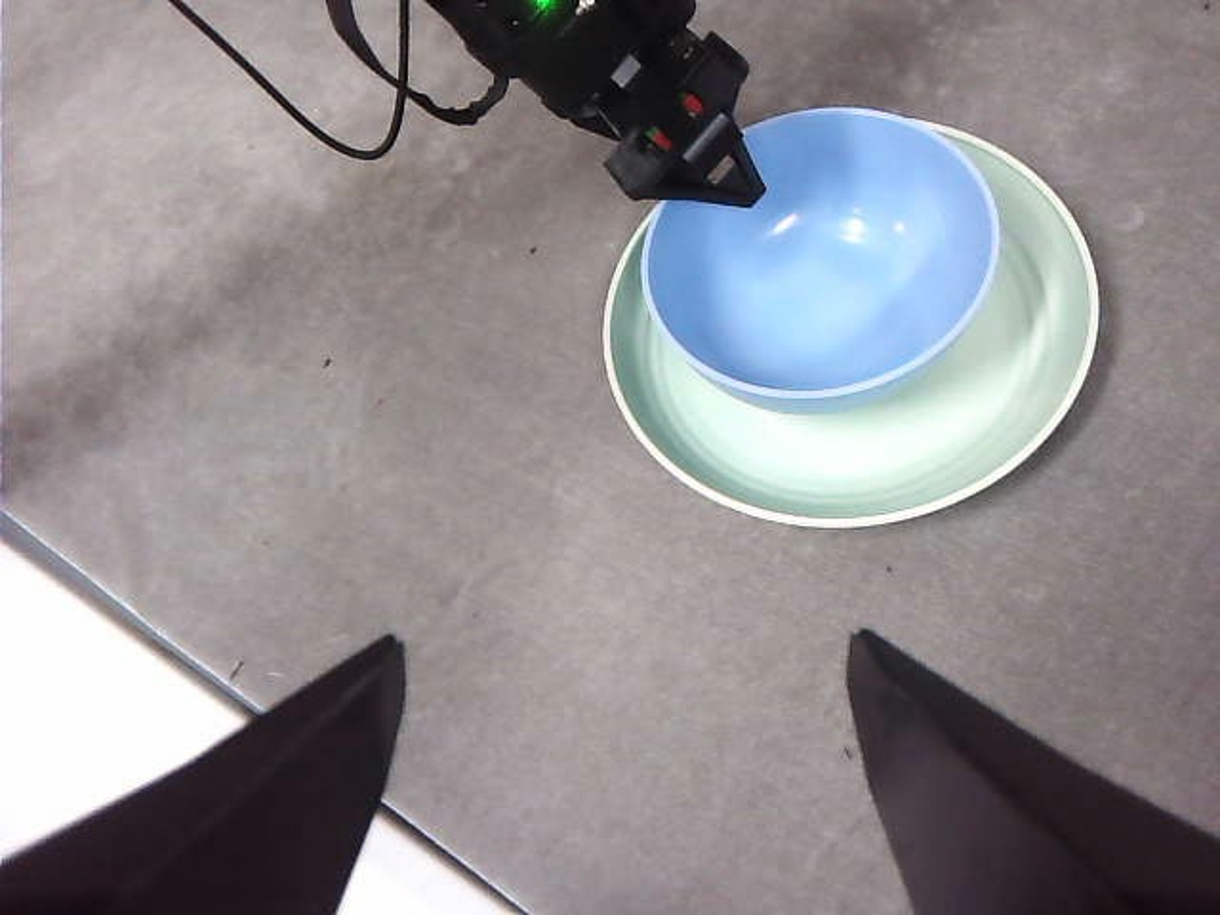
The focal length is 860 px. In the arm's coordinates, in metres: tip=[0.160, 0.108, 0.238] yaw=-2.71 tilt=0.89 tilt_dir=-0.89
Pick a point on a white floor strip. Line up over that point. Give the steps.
White floor strip: pixel (115, 708)
Where the gripper would land: (799, 812)
Error right in the image ≈ -0.304 m
Error up in the image ≈ 0.048 m
Image right, in the arm's axes = (cos(yaw), sin(yaw)) = (cos(-2.71), sin(-2.71)) = (-0.908, -0.418)
Image up, in the arm's axes = (-sin(yaw), cos(yaw)) = (0.418, -0.908)
Move = error right * image right + error up * image up = -0.304 * (-0.908, -0.418) + 0.048 * (0.418, -0.908) = (0.296, 0.083) m
Target = tip + move = (0.160, 0.108) + (0.296, 0.083) = (0.456, 0.191) m
Length of the move = sqrt(0.296^2 + 0.083^2) = 0.307 m
Lined up already (within 0.02 m)? 0.307 >= 0.02, so no
